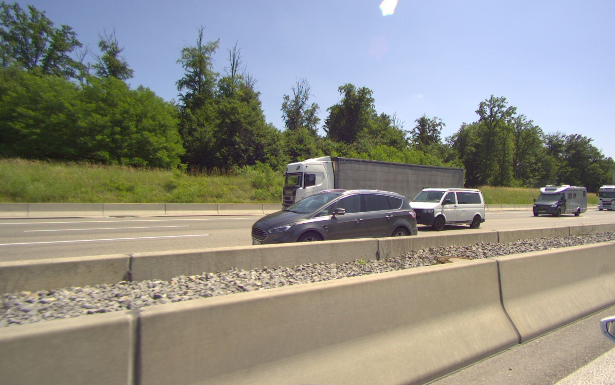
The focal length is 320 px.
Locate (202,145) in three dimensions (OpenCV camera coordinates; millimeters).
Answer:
(-15649, -6845, 46054)

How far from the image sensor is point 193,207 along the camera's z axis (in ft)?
72.9

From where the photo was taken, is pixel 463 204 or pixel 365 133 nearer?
pixel 463 204

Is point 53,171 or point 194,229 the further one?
point 53,171

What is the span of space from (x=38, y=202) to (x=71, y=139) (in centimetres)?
1624

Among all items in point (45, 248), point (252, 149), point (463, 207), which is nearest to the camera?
point (45, 248)

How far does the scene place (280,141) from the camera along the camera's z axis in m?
48.4

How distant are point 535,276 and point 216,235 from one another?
902cm

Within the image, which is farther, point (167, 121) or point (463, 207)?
point (167, 121)

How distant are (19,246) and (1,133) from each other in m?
30.4

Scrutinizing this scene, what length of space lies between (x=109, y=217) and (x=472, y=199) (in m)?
19.5

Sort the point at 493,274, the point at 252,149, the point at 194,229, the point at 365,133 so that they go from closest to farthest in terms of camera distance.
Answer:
the point at 493,274
the point at 194,229
the point at 252,149
the point at 365,133

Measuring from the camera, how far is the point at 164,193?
82.4 ft

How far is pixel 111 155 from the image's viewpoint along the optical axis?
104ft

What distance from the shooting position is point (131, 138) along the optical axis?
3267 cm

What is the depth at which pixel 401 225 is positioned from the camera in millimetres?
8516

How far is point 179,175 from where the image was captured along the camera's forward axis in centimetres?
2800

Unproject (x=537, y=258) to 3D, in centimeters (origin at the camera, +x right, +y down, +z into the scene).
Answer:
(291, 78, 403)

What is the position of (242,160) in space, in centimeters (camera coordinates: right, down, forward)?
(-964, -464, 4501)

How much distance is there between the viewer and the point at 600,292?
15.2 ft

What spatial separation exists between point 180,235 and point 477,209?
14453mm

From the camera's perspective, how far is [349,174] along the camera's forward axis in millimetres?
21084

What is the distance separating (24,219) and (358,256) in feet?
59.7
